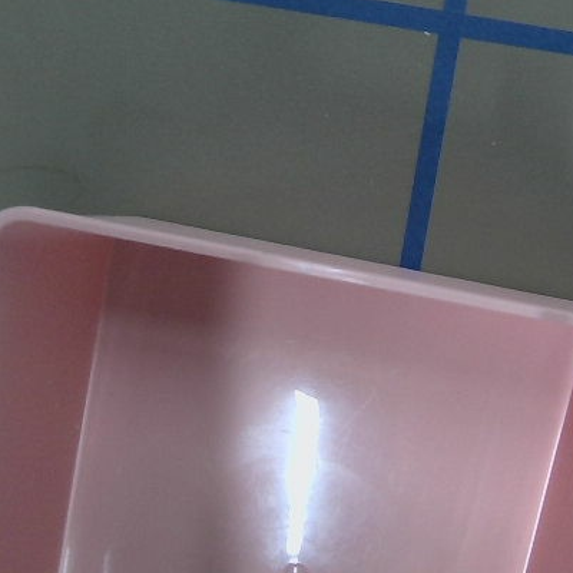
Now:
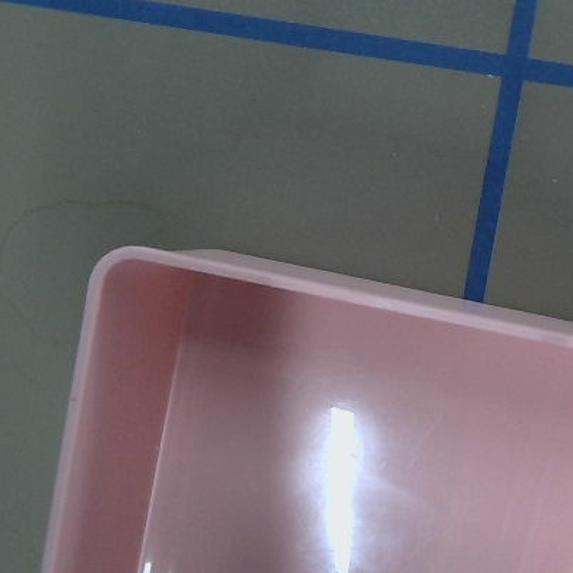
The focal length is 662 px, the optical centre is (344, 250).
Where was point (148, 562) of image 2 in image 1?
[74, 548]
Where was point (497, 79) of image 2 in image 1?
[434, 36]
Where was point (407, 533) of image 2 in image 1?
[344, 510]
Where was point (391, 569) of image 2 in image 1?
[328, 547]
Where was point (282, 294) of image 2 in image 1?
[211, 262]
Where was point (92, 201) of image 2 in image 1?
[3, 165]
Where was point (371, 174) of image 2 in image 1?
[303, 136]
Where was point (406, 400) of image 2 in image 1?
[341, 373]
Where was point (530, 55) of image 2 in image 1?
[468, 11]
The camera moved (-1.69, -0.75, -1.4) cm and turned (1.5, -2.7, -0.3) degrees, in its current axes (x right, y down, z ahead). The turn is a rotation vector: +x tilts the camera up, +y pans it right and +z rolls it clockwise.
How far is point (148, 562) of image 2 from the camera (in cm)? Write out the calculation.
Match in image 1: (74, 548)
Lens distortion: small
With the camera's turn undone = (74, 548) rotated by (-1.5, 2.7, 0.3) degrees = (105, 562)
Shift in x = 105 - 148 = -43 px
Pixels from centre = 105 - 344 = -239 px
Depth = (focal length · move right - pixels from centre · move ahead) / shift = (662 · (-1.69) - (-239) · (-1.4)) / (-43) = (-1118.78 - 334.6) / (-43) = -1453.38 / (-43) = 33.8 cm
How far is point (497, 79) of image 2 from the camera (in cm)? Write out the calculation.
Match in image 1: (434, 36)
Lens distortion: small
With the camera's turn undone = (434, 36) rotated by (-1.5, 2.7, 0.3) degrees = (466, 54)
Shift in x = 466 - 497 = -31 px
Pixels from centre = 466 - 344 = 122 px
Depth = (focal length · move right - pixels from centre · move ahead) / shift = (662 · (-1.69) - 122 · (-1.4)) / (-31) = (-1118.78 - (-170.8)) / (-31) = -947.98 / (-31) = 30.6 cm
